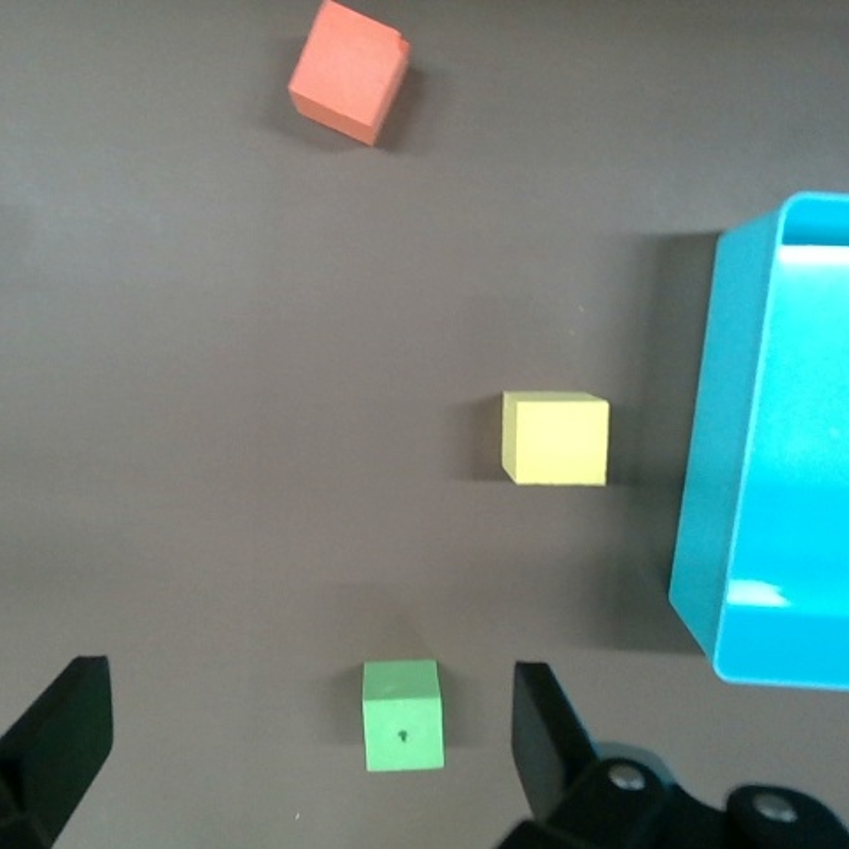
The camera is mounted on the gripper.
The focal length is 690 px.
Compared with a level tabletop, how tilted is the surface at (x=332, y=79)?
1 degree
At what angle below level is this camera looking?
80 degrees
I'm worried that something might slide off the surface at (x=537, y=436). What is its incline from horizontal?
3 degrees
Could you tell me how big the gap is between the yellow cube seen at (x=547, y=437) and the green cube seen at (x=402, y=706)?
17.3 centimeters
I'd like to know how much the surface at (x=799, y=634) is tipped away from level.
86 degrees
